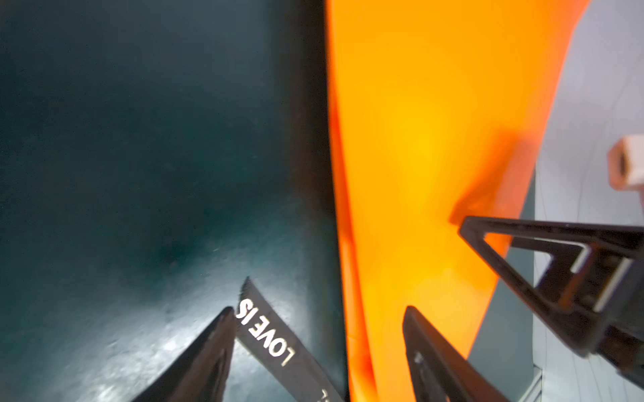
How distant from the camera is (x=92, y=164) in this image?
10.0cm

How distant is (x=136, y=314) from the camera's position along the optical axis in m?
0.11

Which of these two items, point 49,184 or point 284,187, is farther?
point 284,187

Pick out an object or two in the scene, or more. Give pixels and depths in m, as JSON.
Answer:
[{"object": "black ribbon", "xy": [275, 341], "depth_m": 0.147}]

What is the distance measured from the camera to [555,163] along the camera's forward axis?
14.54 inches

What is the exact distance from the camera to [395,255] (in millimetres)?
153

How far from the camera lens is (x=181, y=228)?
0.12m

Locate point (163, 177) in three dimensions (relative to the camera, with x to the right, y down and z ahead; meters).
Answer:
(-0.077, -0.008, 0.113)

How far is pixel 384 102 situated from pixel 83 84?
0.14m

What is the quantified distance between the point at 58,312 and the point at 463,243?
0.24m

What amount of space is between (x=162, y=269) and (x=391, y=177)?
13.4 centimetres

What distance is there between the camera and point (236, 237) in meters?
0.13

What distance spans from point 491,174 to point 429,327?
0.508 feet

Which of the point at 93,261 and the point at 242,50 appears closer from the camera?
the point at 93,261

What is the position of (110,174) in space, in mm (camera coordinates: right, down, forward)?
(-95, -8, 103)

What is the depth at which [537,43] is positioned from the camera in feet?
0.62

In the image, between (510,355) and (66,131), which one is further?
(510,355)

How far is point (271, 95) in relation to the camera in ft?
0.46
